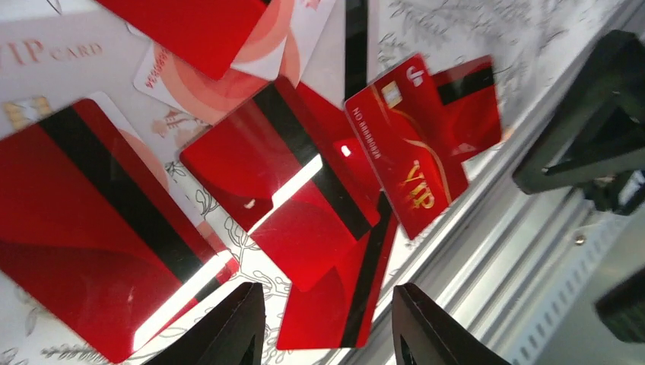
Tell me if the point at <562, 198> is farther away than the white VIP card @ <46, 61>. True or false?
true
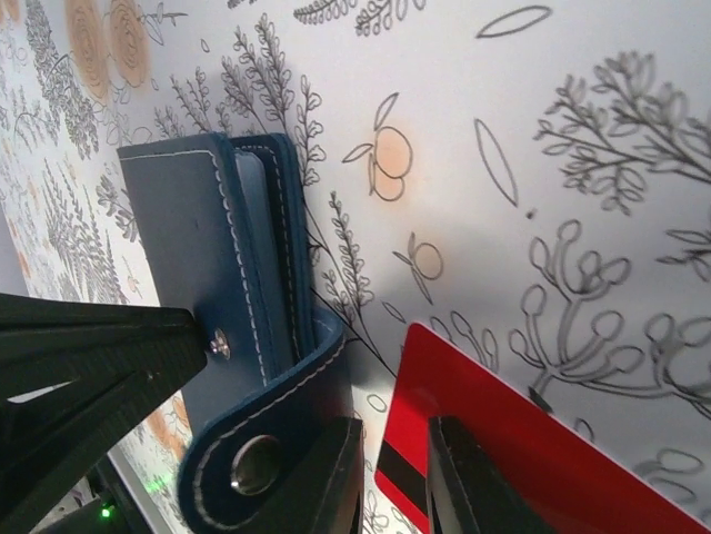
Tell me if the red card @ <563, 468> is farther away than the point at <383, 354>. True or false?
false
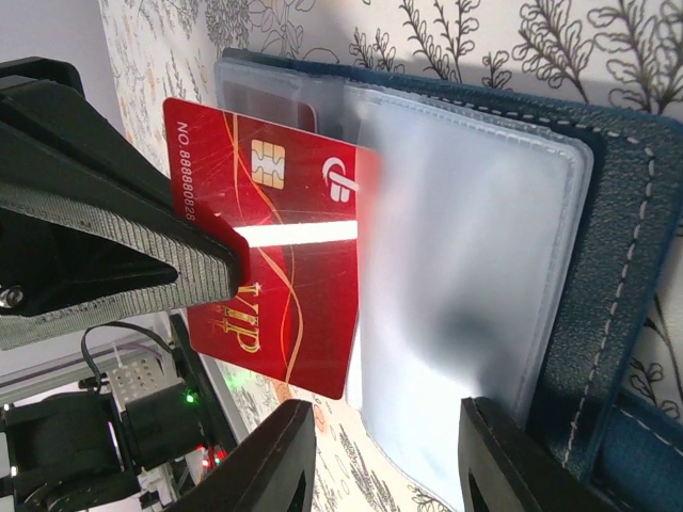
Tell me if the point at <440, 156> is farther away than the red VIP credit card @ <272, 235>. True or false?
false
